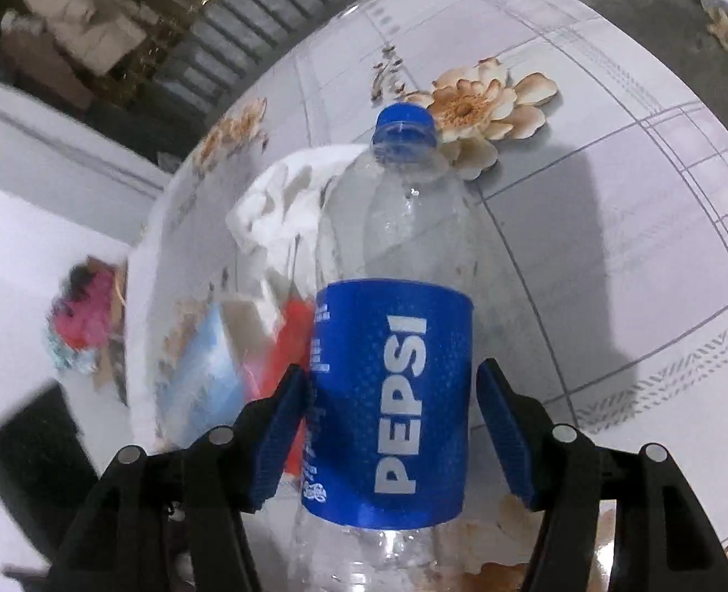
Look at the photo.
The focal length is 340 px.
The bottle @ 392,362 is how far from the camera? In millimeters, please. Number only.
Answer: 98
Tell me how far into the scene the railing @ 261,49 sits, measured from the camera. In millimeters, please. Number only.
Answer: 1776
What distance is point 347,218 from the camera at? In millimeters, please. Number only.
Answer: 122
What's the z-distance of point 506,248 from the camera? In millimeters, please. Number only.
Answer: 152
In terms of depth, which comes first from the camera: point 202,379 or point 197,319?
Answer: point 202,379
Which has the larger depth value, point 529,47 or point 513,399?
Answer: point 529,47
